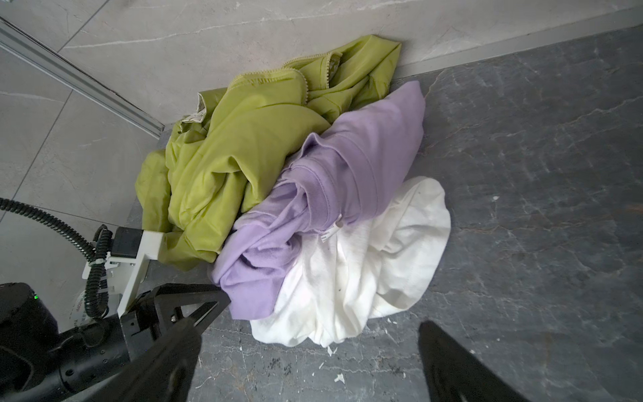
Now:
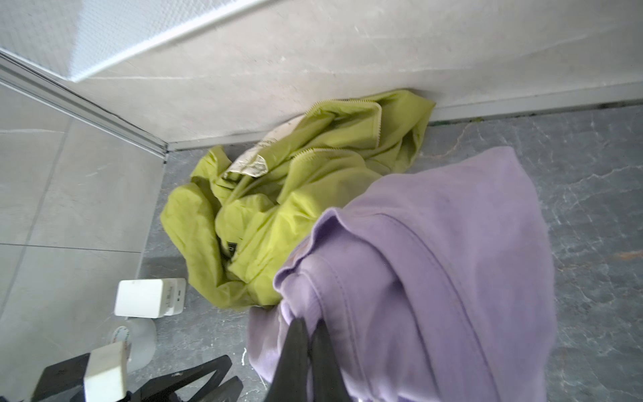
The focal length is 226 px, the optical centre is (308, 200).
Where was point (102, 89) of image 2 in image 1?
[94, 60]
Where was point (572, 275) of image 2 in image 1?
[563, 235]
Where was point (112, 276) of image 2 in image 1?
hidden
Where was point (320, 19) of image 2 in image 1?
out of view
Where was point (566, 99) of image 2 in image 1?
[564, 31]
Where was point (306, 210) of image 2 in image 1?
[222, 137]
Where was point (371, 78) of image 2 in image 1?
[331, 23]
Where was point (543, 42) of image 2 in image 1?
out of view
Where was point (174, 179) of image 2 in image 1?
hidden
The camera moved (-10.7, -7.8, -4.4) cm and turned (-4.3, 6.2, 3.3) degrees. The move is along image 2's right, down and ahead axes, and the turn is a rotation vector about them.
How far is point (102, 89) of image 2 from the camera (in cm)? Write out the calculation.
In image 1: (94, 60)
Lens distortion: small, but non-square pixels can throw off triangulation
Estimated depth ≈ 45.3 cm
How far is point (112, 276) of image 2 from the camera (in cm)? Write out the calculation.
In image 1: hidden, so can't triangulate
Estimated depth ≈ 57.5 cm
